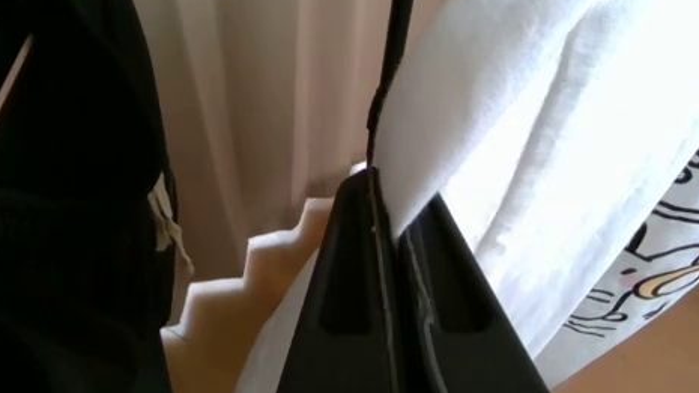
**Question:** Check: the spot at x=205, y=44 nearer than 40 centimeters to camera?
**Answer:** No.

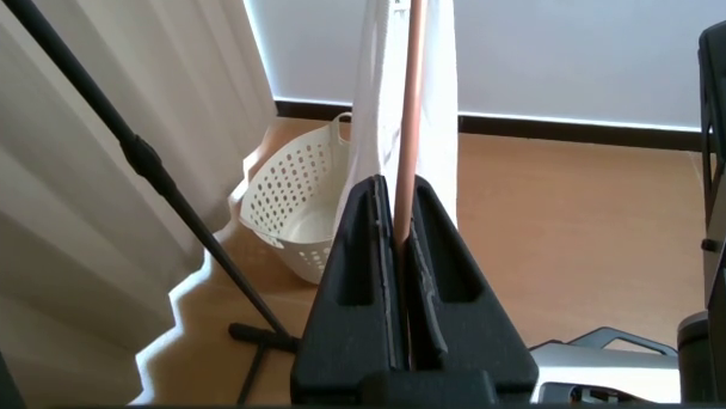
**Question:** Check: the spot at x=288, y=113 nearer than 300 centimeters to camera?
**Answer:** Yes.

